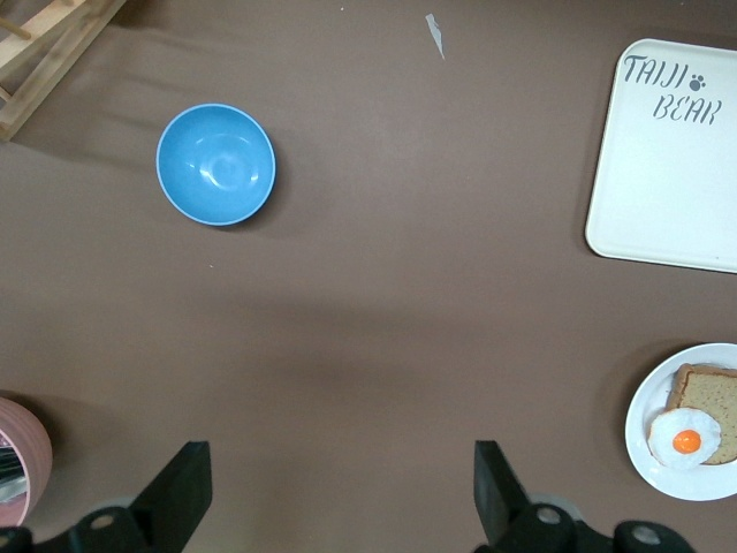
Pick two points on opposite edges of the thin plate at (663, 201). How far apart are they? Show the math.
True size: about 26.8 cm
Edges: (659, 263), (685, 44)
Apparent size = sqrt((685 - 659)^2 + (263 - 44)^2) = 221 px
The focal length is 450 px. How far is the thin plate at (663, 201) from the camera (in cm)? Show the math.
Distance = focal length * true size / apparent size = 450 * 26.8 / 221 = 54.6 cm
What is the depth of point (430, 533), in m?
0.64
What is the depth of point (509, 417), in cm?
61.2
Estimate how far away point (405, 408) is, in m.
0.61
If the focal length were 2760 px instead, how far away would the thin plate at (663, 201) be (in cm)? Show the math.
Distance = focal length * true size / apparent size = 2760 * 26.8 / 221 = 334.7 cm
